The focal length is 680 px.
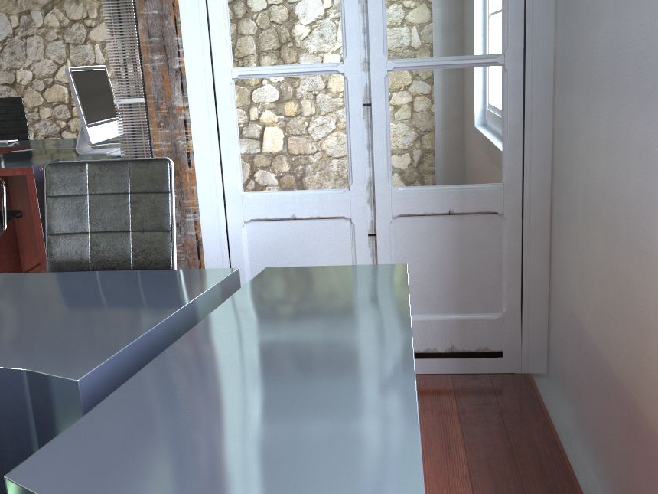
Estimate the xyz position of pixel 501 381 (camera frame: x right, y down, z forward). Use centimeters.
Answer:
(64, 50, 254)

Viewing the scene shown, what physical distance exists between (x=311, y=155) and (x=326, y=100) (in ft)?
0.68

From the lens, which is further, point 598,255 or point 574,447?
point 574,447

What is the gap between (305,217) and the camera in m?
2.50

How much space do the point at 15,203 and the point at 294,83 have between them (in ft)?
8.17

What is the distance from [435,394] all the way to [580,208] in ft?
2.84

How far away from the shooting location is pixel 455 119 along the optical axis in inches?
92.9

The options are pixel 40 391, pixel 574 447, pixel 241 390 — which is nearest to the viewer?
pixel 241 390

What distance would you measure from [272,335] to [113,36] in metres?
1.47

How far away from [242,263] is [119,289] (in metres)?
0.86

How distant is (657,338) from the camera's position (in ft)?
4.82

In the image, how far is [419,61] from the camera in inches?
90.9

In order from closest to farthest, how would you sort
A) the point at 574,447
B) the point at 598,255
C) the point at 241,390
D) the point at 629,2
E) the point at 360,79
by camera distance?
the point at 241,390
the point at 629,2
the point at 598,255
the point at 574,447
the point at 360,79

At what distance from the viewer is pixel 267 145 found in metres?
2.45

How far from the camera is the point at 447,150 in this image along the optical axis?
2394 millimetres

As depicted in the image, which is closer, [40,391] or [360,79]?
[40,391]

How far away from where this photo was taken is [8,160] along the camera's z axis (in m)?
3.74

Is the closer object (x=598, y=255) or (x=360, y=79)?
(x=598, y=255)

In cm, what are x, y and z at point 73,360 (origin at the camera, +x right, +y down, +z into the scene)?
(-50, 22, 134)

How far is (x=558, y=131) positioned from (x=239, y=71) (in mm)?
1120

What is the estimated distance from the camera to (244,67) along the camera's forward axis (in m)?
2.37

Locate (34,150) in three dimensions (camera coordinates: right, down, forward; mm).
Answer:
(-1798, -590, 4126)

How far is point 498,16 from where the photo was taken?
2.25m
